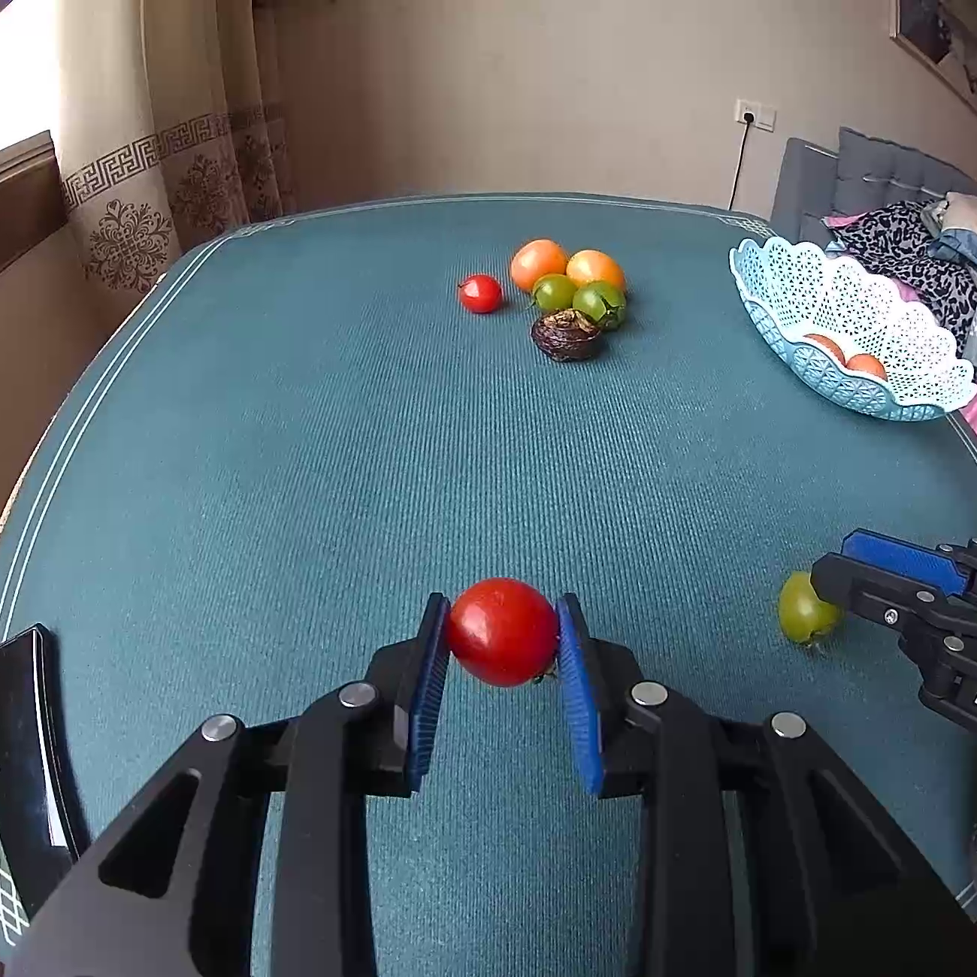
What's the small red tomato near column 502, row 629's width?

0.028 m

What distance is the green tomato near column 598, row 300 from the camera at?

0.264 m

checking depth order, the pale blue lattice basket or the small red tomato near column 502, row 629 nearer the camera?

the small red tomato

